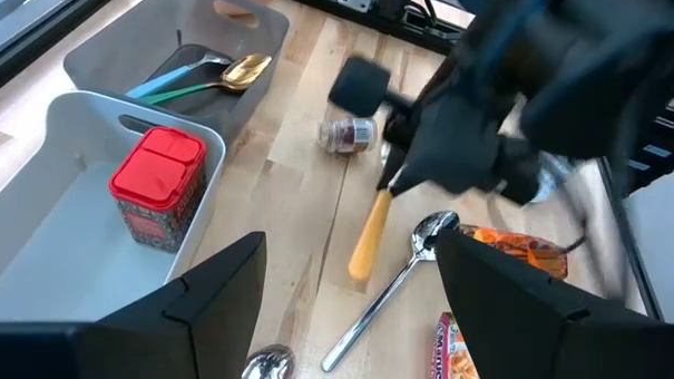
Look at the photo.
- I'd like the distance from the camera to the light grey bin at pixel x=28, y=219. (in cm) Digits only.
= 27.6
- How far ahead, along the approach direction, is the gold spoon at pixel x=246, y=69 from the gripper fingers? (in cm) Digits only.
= 34.7
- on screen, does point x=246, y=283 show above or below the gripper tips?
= below
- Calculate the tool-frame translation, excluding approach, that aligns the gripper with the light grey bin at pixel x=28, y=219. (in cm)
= 23.7 to the left / 6.6 down
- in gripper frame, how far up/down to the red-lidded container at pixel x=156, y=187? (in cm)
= 3.2 down
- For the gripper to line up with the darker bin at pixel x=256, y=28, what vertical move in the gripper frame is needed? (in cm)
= 8.1 up
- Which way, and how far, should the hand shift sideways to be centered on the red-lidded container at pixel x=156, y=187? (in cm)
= 12.2 to the left
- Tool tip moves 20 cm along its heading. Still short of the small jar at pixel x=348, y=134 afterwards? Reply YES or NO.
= YES
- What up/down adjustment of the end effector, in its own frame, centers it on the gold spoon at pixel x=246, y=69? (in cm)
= 3.5 up
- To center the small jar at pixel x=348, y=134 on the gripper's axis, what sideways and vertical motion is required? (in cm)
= 1.9 to the right / 3.0 down
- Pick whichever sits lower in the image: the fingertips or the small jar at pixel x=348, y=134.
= the fingertips
